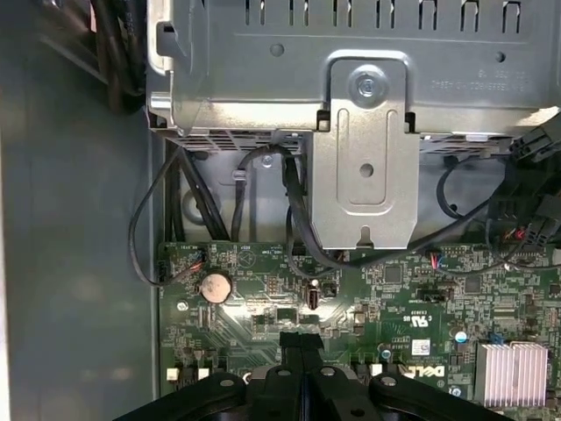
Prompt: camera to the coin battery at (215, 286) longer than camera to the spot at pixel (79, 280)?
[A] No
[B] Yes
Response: B

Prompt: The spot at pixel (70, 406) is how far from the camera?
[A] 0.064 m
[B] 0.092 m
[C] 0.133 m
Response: C

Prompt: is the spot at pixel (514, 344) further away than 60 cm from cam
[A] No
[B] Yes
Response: A

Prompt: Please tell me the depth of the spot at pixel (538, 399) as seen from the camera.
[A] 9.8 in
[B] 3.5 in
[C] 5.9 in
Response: A

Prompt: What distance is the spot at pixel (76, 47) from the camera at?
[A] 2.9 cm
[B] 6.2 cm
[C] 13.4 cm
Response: C

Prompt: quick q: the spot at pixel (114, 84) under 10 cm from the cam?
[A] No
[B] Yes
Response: A

